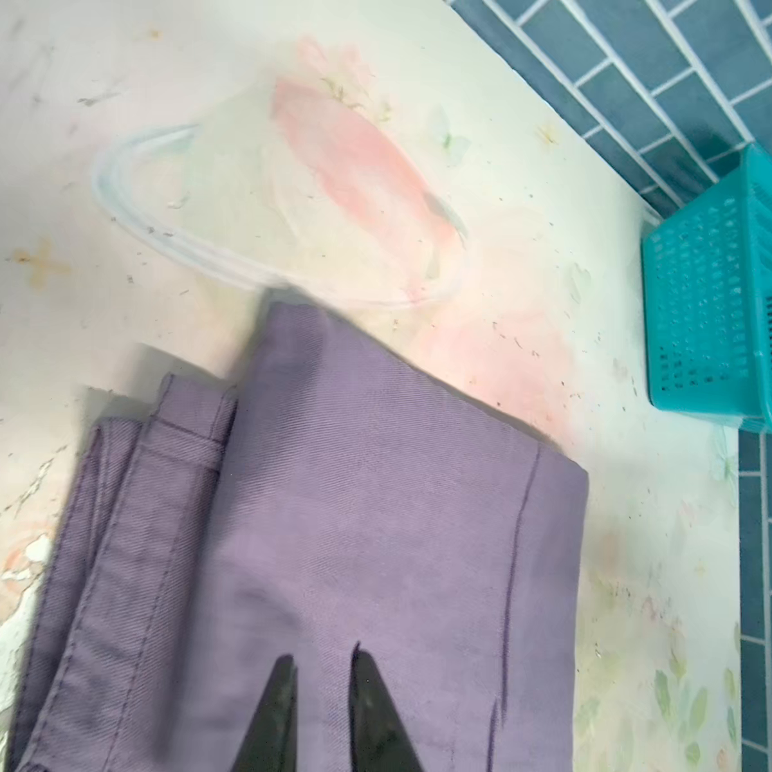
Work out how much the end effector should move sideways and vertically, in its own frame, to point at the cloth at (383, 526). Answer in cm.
right: 3.1 centimeters; down: 8.0 centimeters
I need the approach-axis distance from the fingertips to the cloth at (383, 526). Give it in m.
0.125 meters
